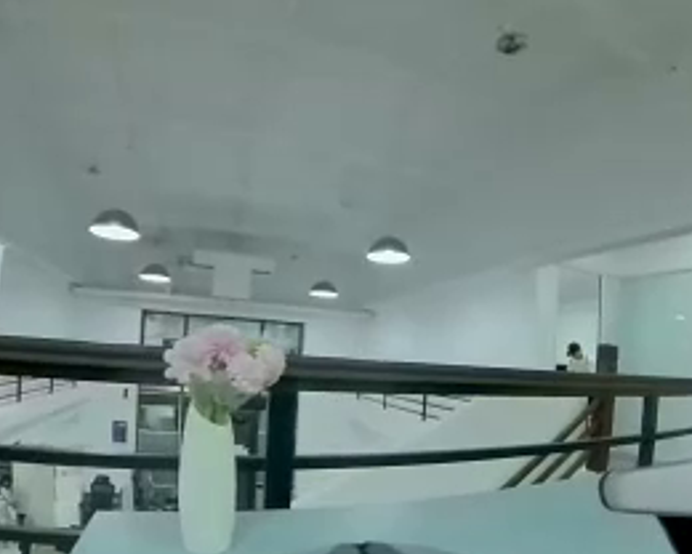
Let me know the depth of the vase seen at (206, 472).
Answer:
About 45 centimeters
What's the depth of the spot at (648, 344) in this frame?
Answer:
About 430 centimeters
Determine whether the spot at (115, 129) or the spot at (656, 107) is closer to the camera.
Answer:
The spot at (656, 107)
What's the camera depth reading for the spot at (586, 304)?
Answer:
About 486 centimeters
the spot at (624, 416) or the spot at (650, 161) nearer to camera
Answer:
The spot at (650, 161)
need distance the spot at (115, 129) to the vase seen at (206, 472)
Answer:
About 458 centimeters
What's the distance to the spot at (674, 254) from the camera position?
Answer:
About 399 centimeters
